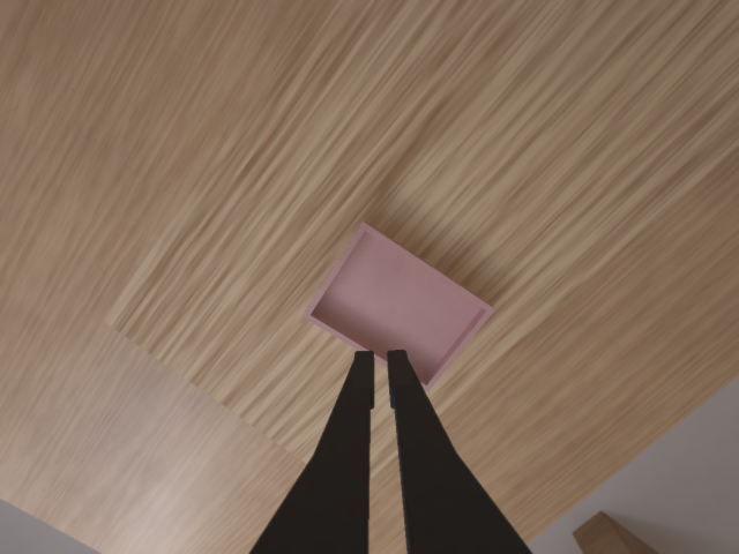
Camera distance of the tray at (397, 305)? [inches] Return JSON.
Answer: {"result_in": 8.6}
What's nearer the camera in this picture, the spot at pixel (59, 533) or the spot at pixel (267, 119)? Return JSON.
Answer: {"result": "spot at pixel (267, 119)"}
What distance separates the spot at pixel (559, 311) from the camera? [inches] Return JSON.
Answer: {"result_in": 8.7}
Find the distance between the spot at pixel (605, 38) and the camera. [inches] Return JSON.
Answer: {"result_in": 7.0}
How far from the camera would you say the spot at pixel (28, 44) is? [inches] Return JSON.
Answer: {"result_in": 7.4}
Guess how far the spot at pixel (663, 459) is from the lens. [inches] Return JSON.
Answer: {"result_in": 45.0}
